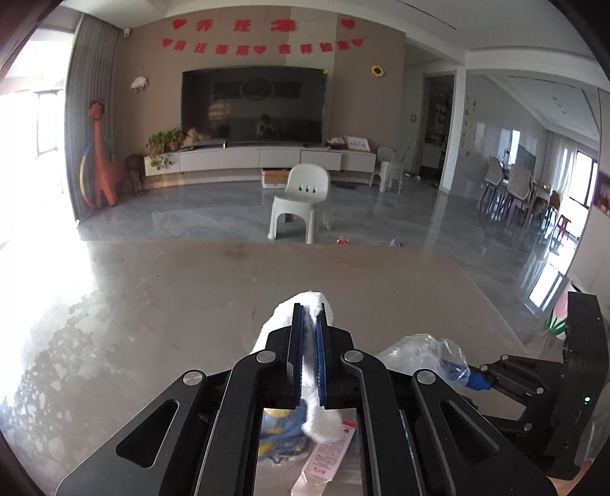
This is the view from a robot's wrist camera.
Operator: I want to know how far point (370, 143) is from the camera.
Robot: It's 267.6 cm away.
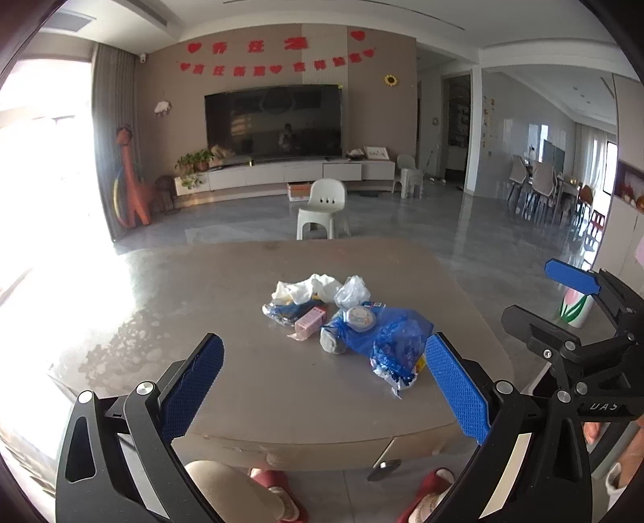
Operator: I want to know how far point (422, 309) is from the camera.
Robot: It's 54.2 cm away.
